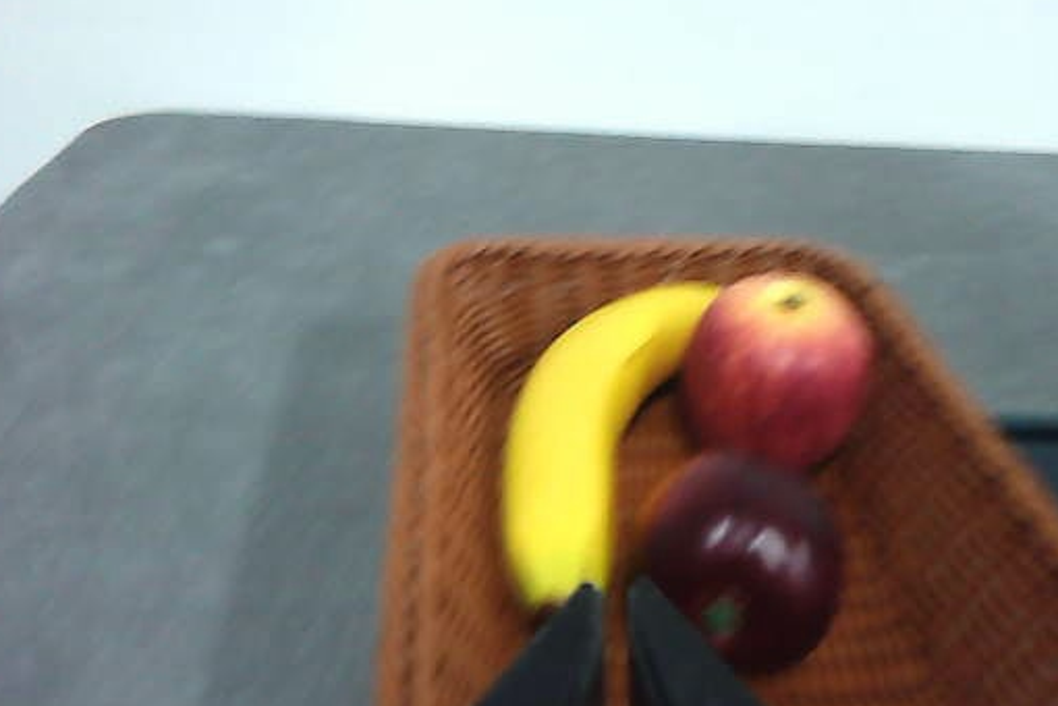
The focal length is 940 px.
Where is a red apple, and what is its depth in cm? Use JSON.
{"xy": [774, 366], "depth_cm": 32.9}
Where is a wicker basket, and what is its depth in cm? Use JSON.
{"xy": [973, 611], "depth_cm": 28.7}
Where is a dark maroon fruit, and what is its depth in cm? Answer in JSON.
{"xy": [743, 553], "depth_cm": 25.9}
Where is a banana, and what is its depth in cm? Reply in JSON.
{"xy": [571, 432], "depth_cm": 31.6}
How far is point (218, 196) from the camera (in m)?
0.565
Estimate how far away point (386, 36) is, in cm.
65.9
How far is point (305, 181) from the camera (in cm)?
59.6
